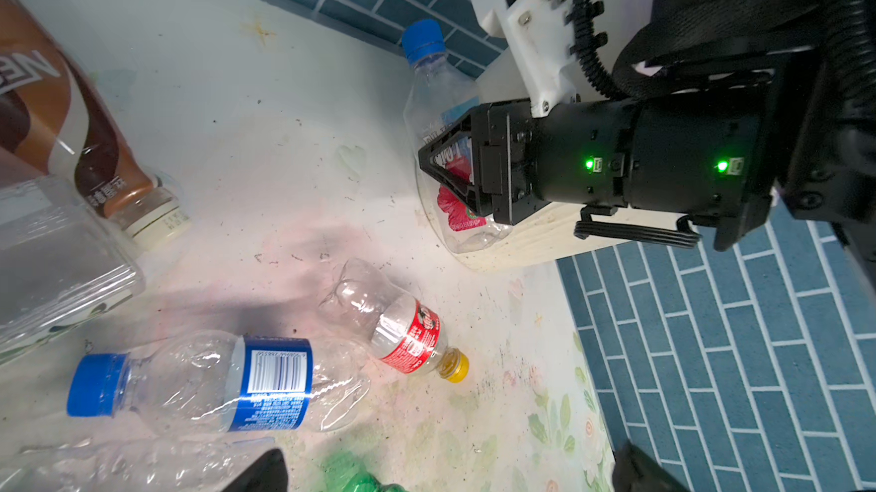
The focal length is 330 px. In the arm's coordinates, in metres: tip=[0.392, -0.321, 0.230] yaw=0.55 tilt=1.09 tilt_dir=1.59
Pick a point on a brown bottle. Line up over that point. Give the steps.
Brown bottle: pixel (52, 112)
Where the gripper would land: (234, 439)
Error right in the image ~ -0.130 m
Error up in the image ~ 0.151 m
Image right, in the arm's axes = (cos(yaw), sin(yaw)) = (cos(0.55), sin(0.55)) = (0.853, 0.523)
Image up, in the arm's axes = (-sin(yaw), cos(yaw)) = (-0.523, 0.853)
Move = error right * image right + error up * image up = -0.130 * (0.853, 0.523) + 0.151 * (-0.523, 0.853) = (-0.190, 0.061) m
Goal = tip + move = (0.392, -0.321) + (-0.190, 0.061) = (0.202, -0.260) m
Length of the move = sqrt((-0.190)**2 + 0.061**2) = 0.200 m
Already lined up (within 0.02 m)? 0.200 >= 0.02, so no
